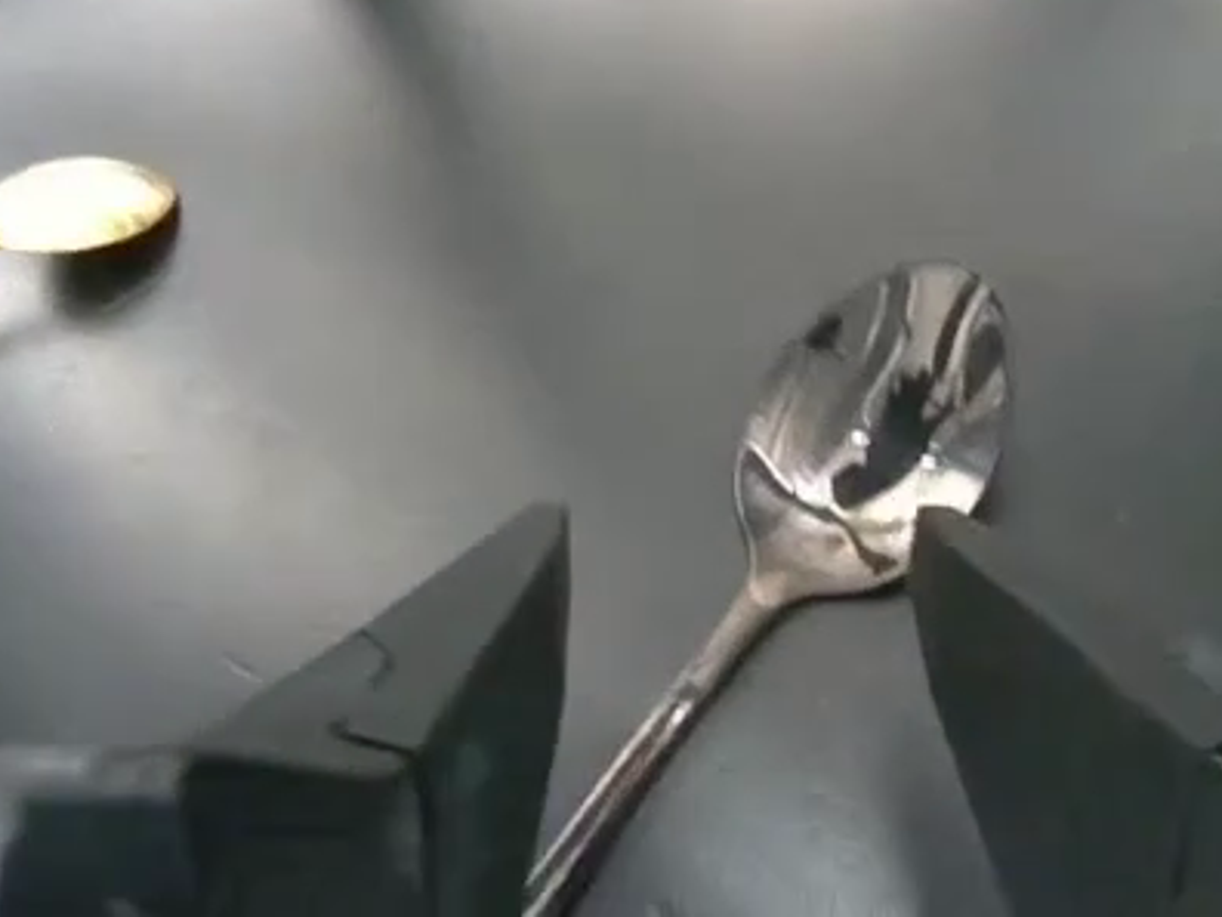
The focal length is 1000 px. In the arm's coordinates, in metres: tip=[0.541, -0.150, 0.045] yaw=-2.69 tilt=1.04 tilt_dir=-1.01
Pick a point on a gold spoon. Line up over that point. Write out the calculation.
Gold spoon: at (63, 208)
Spot straight below the gripper: (778, 686)
Error right in the picture ~ -0.144 m
Error up in the picture ~ 0.106 m
Picture right, in the arm's axes = (cos(yaw), sin(yaw)) = (cos(-2.69), sin(-2.69)) = (-0.900, -0.436)
Picture up, in the arm's axes = (-sin(yaw), cos(yaw)) = (0.436, -0.900)
Move = error right * picture right + error up * picture up = -0.144 * (-0.900, -0.436) + 0.106 * (0.436, -0.900) = (0.176, -0.033) m
New position = tip + move = (0.541, -0.150) + (0.176, -0.033) = (0.717, -0.183) m
Distance to move = sqrt(0.176**2 + (-0.033)**2) = 0.179 m
Lined up before moving (within 0.02 m)? 0.179 >= 0.02, so no
